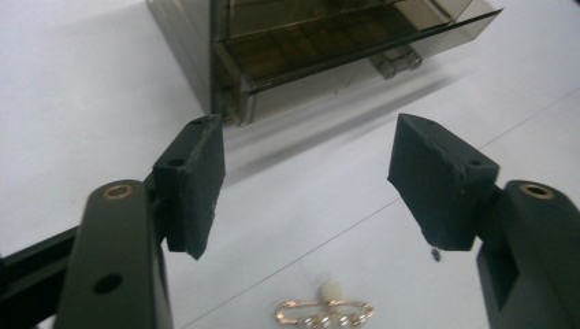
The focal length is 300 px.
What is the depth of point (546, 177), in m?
0.26
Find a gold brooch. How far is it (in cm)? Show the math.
Pixel: (326, 311)
Opposite edges: (279, 304), (370, 304)
Size in the image = 370 - 279 = 91 px
True size: about 5.4 cm
Depth = focal length * true size / size in the image = 300 * 5.4 / 91 = 17.8 cm
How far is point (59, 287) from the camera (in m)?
0.06
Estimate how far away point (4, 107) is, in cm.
17.6
